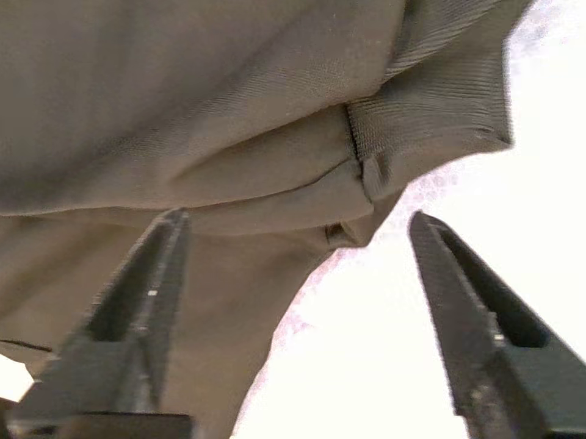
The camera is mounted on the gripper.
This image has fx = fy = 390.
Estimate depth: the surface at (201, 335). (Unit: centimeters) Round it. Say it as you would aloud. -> Twenty-six centimetres
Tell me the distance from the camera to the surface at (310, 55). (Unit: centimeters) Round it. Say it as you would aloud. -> Eighteen centimetres
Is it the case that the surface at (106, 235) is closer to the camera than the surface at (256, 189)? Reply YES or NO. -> NO
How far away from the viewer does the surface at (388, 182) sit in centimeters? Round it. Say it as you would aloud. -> Twenty centimetres
